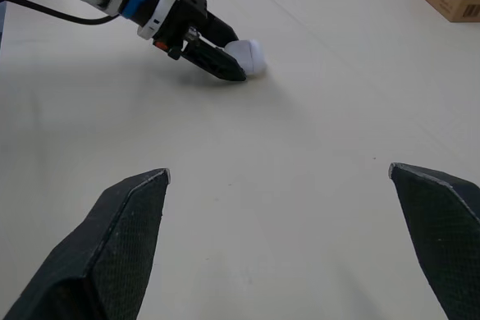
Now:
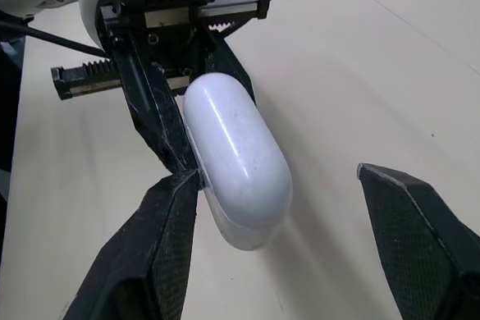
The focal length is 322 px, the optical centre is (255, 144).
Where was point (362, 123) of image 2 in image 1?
[328, 147]
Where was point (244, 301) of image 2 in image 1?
[228, 282]
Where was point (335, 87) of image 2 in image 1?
[307, 117]
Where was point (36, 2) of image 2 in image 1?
moved
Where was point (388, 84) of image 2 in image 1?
[349, 119]
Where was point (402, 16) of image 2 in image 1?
[360, 69]
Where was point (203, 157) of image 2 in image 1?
moved
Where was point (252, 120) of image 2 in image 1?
moved
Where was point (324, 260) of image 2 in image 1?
[298, 251]
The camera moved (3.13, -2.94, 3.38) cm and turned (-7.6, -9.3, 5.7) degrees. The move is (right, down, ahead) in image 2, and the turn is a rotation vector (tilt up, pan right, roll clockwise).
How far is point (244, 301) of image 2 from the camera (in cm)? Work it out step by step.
Match in image 1: (228, 282)
Lens distortion: small
Without the rotation = (228, 282) rotated by (7.6, 9.3, -5.7) degrees = (292, 234)
Shift in y = 234 - 301 = -67 px
Pixels from centre = 234 - 144 = 90 px
Depth = (focal length * move down - pixels from centre * move ahead) / shift = (322 * (-2.94) - 90 * 3.38) / (-67) = (-946.68 - 304.2) / (-67) = -1250.88 / (-67) = 18.7 cm
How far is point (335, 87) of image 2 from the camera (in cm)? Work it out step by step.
Match in image 1: (307, 117)
Lens distortion: small
Without the rotation = (307, 117) rotated by (7.6, 9.3, -5.7) degrees = (359, 63)
Shift in x = 359 - 335 = 24 px
Pixels from centre = 359 - 255 = 104 px
Depth = (focal length * move right - pixels from centre * move ahead) / shift = (322 * 3.13 - 104 * 3.38) / 24 = (1007.86 - 351.52) / 24 = 656.34 / 24 = 27.3 cm
